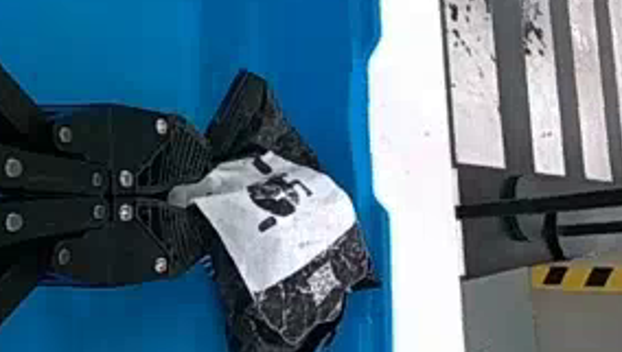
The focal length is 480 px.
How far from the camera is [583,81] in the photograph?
290.0cm

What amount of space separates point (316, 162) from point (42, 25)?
132 millimetres

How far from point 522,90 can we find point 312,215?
7.865 feet

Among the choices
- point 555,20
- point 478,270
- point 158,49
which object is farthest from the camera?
point 555,20

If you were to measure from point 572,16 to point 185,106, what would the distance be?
3325 millimetres

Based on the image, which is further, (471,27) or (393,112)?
(471,27)

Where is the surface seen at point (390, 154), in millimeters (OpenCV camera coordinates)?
(62, -17, 359)

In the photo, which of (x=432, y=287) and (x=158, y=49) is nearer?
(x=158, y=49)

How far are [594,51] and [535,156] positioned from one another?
4.665ft

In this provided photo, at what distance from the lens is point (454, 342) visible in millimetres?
384

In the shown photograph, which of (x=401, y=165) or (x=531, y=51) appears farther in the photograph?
(x=531, y=51)

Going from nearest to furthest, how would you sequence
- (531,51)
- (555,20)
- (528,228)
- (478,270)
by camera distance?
(478,270) → (528,228) → (531,51) → (555,20)

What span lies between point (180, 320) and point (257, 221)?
3.66 inches

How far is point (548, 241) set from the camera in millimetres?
2308

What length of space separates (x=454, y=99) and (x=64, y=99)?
5.841 ft

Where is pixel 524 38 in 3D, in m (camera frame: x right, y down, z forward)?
(1.105, -0.717, 2.365)

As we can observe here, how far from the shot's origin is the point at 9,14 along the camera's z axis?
211mm

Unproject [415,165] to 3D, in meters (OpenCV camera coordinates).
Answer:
(0.084, -0.009, 0.377)

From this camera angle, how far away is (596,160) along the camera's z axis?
291.6 cm

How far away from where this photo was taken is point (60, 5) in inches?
8.80

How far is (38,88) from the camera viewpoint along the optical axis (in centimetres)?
21.5

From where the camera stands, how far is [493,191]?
6.480 ft

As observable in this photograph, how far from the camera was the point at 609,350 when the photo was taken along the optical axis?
5.918 ft
